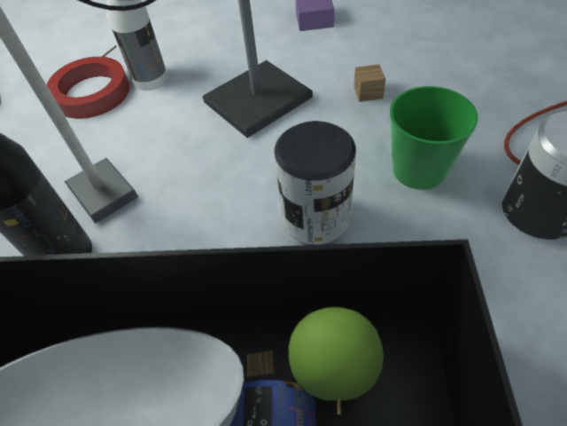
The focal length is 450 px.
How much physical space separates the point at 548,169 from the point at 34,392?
1.478ft

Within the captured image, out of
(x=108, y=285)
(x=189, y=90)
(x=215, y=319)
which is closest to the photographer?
(x=108, y=285)

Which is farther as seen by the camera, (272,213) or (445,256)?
(272,213)

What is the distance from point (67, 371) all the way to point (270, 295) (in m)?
0.17

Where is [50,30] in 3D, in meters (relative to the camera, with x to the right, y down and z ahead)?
(-0.392, -0.307, 0.767)

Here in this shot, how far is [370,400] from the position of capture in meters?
0.38

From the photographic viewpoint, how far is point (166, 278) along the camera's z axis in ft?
1.20

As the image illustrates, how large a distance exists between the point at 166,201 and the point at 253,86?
193 millimetres

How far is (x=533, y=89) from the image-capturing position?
1.959 ft

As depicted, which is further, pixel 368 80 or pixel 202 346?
pixel 368 80

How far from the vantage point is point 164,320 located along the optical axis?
1.415 ft

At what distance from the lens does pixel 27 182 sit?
38.5cm

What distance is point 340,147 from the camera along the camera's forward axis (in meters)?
0.40

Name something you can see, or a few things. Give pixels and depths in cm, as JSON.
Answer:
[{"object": "can", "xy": [315, 180], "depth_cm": 39.0}, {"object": "cube", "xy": [261, 366], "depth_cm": 37.4}]

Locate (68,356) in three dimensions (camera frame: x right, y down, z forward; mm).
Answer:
(-167, 111, 354)

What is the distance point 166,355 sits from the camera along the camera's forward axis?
364mm

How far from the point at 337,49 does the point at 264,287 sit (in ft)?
1.45

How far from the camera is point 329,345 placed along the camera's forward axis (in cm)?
31.0
